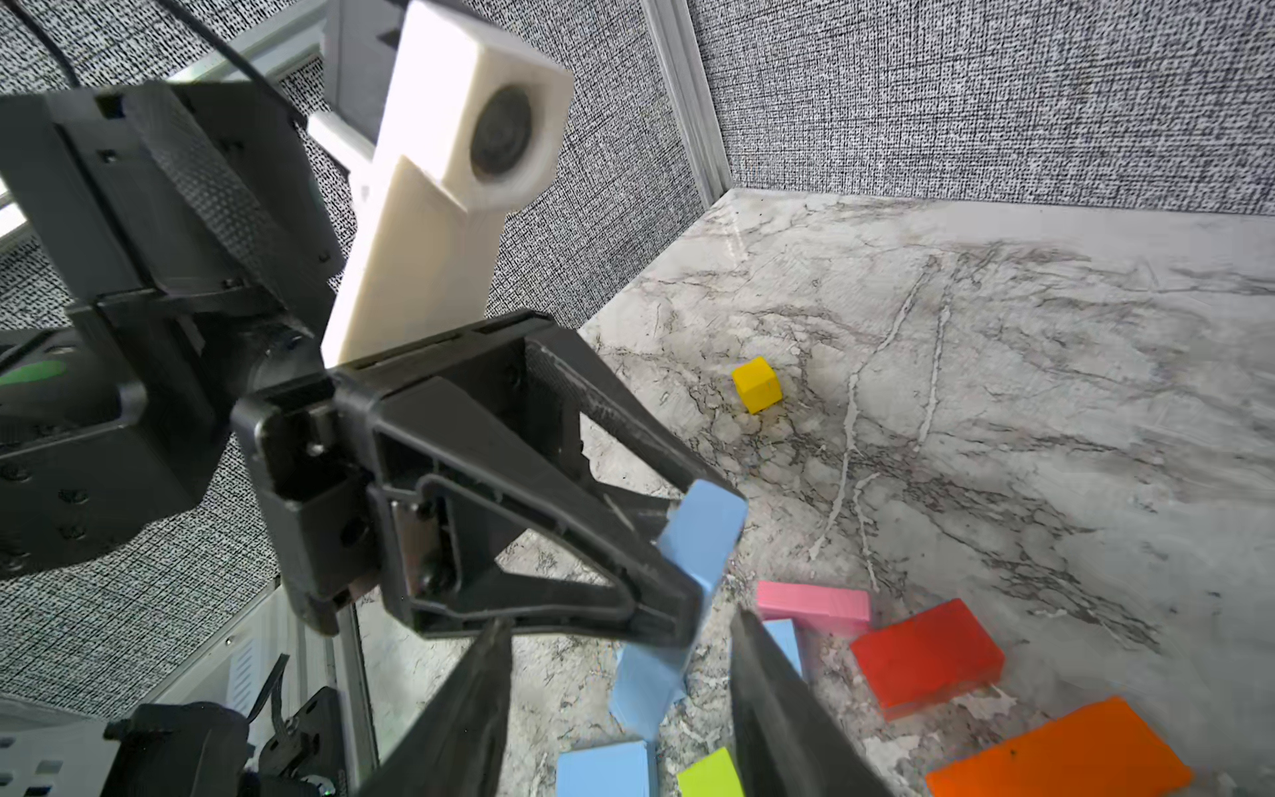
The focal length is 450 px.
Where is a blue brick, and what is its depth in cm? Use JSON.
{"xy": [613, 770], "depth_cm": 26.1}
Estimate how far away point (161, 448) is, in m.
0.141
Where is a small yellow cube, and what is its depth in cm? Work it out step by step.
Location: (754, 374)
Edges: (747, 363), (768, 406)
Size in the image = √((768 − 747)² + (406 − 363)²) = 48 px
Real size ≈ 4.1 cm
Distance = focal length × real size ÷ size in the image = 450 × 4.1 ÷ 48 = 38.4 cm
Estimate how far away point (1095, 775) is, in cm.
18.7
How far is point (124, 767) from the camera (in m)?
0.242
